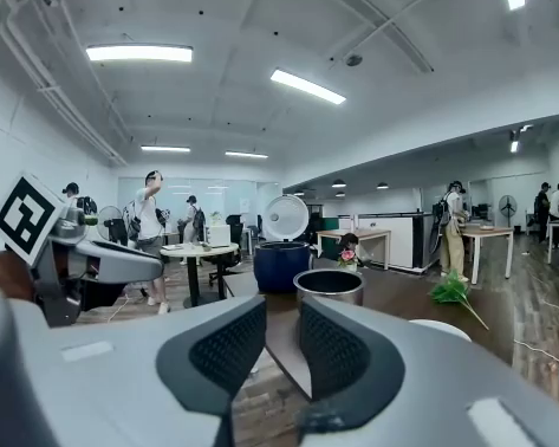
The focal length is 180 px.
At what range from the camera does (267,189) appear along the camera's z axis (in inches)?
246.28

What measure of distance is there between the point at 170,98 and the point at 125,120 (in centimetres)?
159.2

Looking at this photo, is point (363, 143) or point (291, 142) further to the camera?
point (291, 142)

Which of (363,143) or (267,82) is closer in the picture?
(267,82)

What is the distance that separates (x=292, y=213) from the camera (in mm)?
1017

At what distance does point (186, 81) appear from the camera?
2531mm

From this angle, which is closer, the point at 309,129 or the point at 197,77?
the point at 197,77

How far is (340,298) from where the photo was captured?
45.0cm

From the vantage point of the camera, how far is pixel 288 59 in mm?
2244

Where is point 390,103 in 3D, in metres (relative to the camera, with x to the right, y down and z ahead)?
(2.047, -2.169, 2.542)

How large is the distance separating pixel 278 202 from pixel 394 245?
109.83 inches

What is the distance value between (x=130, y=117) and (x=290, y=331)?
5446 millimetres

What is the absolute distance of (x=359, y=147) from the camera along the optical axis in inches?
132.24

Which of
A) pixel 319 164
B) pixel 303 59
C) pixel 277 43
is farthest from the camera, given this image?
pixel 319 164

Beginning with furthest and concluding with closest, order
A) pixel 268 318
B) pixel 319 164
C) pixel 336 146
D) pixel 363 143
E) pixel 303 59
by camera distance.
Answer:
pixel 319 164, pixel 336 146, pixel 363 143, pixel 303 59, pixel 268 318

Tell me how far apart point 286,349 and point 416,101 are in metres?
3.671

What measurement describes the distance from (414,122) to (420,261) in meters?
2.326

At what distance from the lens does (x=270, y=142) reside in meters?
5.623

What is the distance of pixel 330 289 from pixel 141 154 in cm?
623.9

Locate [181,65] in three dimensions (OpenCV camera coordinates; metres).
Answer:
(-1.667, -2.610, 2.126)

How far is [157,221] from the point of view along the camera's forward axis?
2041 mm

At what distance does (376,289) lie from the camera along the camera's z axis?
73.8cm

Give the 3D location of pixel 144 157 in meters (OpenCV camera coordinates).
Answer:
(-4.114, -1.930, 4.473)
